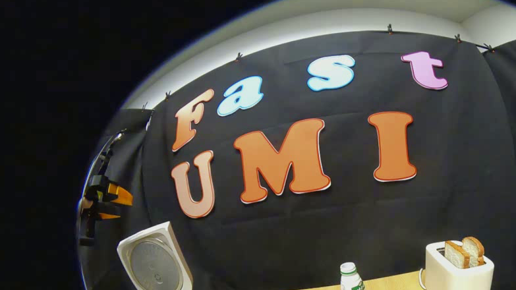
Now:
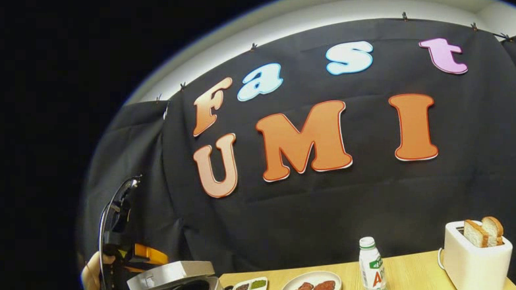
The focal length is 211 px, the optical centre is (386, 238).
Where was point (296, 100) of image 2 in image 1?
[276, 117]
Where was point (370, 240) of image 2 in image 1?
[350, 266]
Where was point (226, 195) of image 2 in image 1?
[203, 216]
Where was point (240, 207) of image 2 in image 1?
[218, 229]
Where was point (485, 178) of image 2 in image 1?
[463, 196]
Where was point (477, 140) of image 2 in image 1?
[455, 158]
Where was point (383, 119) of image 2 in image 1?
[362, 138]
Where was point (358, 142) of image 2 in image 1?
[337, 163]
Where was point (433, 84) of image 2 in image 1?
[413, 100]
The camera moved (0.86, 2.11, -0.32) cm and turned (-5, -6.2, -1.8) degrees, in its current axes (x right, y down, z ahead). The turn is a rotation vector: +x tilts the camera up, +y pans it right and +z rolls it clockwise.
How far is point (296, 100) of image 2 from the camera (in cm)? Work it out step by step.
In image 1: (276, 117)
Lens distortion: too large to triangulate
Depth ≈ 57.5 cm
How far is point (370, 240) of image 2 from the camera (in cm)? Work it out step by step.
In image 1: (350, 266)
Lens distortion: small
With the camera's turn undone = (350, 266) rotated by (5, 6.2, 1.8) degrees = (373, 246)
Parallax in y = 246 − 240 = 6 px, too small to triangulate
Depth ≈ 48.7 cm
